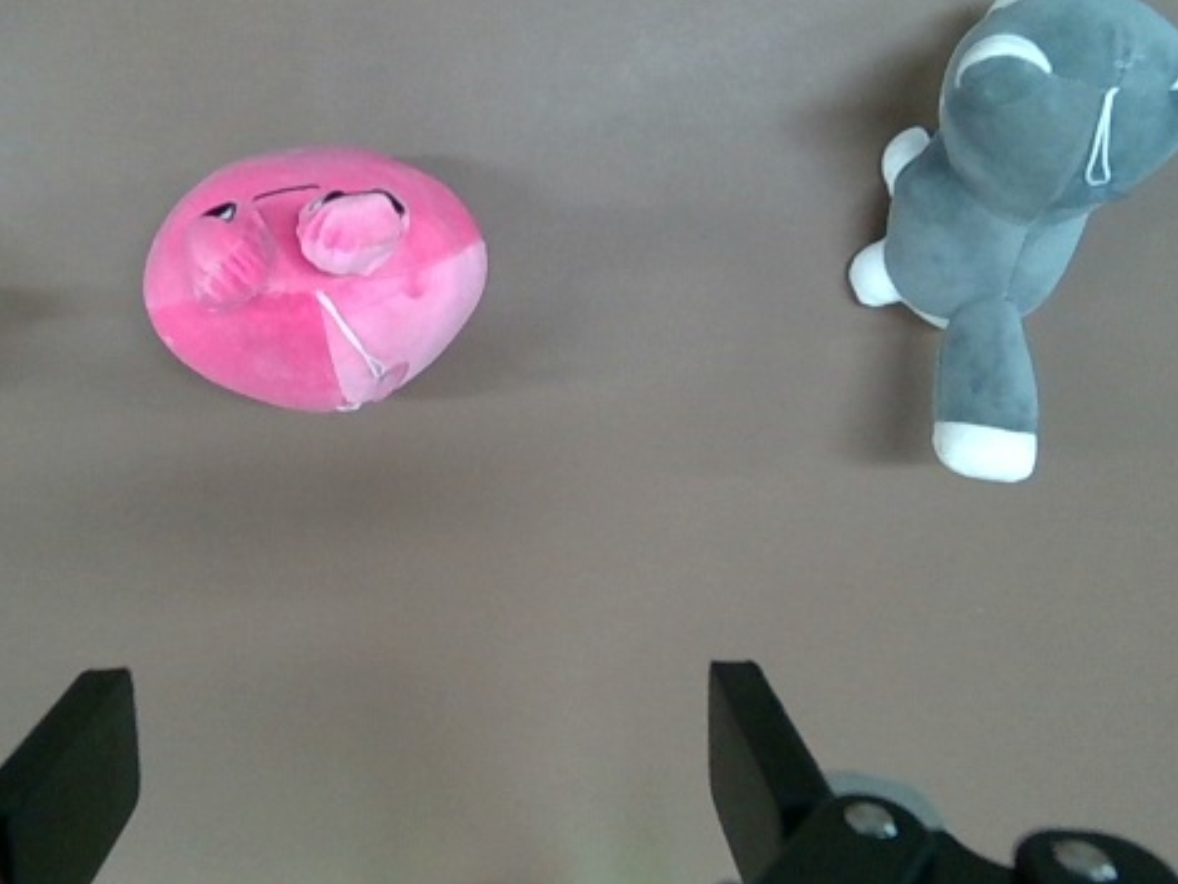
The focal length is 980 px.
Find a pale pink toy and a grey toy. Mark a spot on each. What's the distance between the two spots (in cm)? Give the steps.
Pale pink toy: pixel (317, 274), depth ≈ 46.6 cm
Grey toy: pixel (1076, 86), depth ≈ 45.3 cm
Gap in the image plane ≈ 36.9 cm
Depth gap = 46.6 - 45.3 = 1.3 cm
Total distance = √(gap in the image plane² + depth gap²) = √(36.9² + 1.3²) = 36.9 cm
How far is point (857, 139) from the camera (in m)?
0.606
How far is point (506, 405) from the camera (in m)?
0.641
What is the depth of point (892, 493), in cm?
64.2
